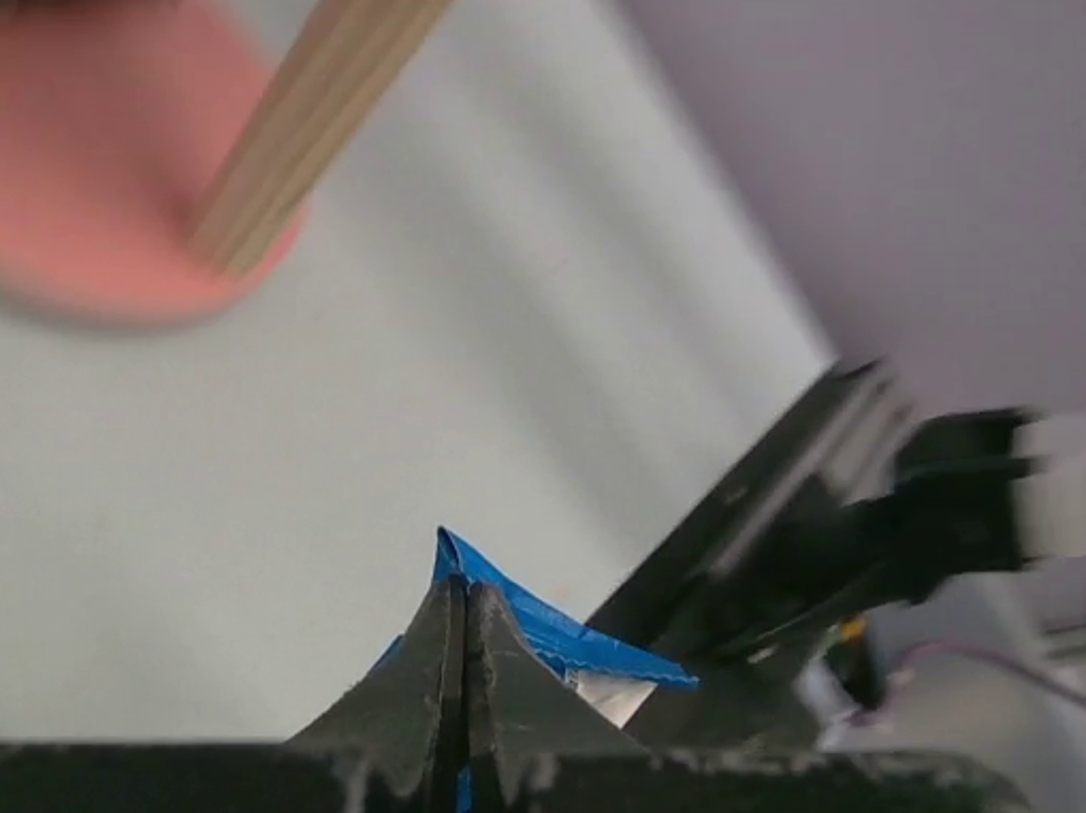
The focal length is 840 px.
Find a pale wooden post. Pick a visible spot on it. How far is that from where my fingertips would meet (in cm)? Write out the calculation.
Where the fingertips would meet: pixel (464, 602), depth ≈ 14.9 cm
Pale wooden post: pixel (365, 28), depth ≈ 22.6 cm
Forward = object depth - fingertip depth = 22.6 - 14.9 = 7.7 cm
Right of the fingertips ≈ -2.8 cm
Down from the fingertips ≈ -14.7 cm
Straight-line distance = sqrt(forward^2 + right^2 + down^2) = sqrt(7.7^2 + (-2.8)^2 + (-14.7)^2) = 16.8 cm
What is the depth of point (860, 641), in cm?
55.3
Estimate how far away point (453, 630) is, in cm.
11.9
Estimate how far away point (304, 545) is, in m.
0.329
